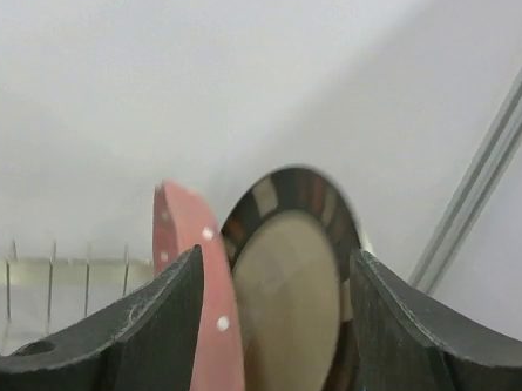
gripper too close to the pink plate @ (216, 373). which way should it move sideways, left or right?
right

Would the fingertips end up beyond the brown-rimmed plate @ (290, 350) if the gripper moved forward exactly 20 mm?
No.

